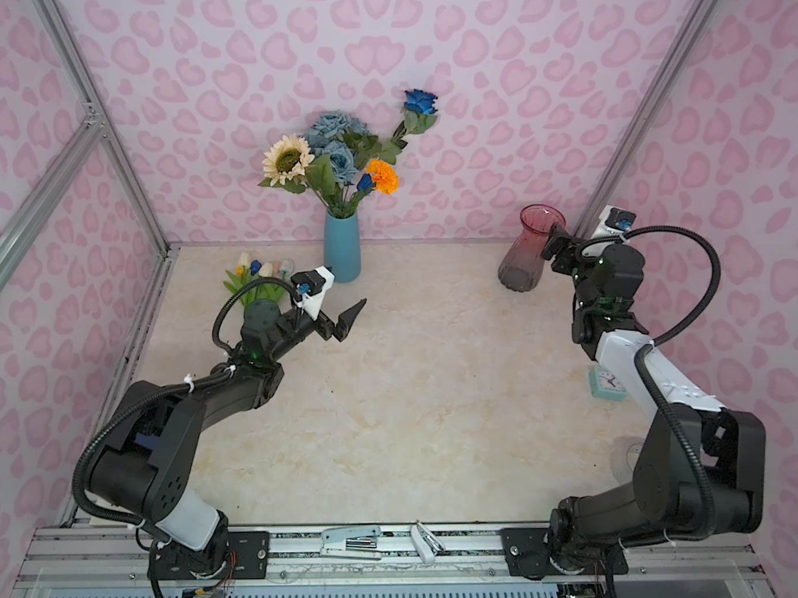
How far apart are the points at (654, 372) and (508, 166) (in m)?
0.679
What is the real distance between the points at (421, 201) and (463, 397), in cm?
51.8
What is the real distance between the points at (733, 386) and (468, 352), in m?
0.480
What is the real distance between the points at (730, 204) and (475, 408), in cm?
60.8
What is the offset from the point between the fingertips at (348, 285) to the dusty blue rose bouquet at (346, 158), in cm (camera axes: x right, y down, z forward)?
-0.5, -25.9, 6.5
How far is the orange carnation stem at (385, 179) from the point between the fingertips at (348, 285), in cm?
22.8
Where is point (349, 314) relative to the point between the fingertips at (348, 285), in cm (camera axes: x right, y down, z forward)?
0.2, 5.1, -6.5
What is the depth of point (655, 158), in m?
0.967
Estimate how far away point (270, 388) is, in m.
0.687
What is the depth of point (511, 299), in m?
1.116
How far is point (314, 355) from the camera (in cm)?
100.6
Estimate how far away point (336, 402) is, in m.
0.932
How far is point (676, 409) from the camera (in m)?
0.457
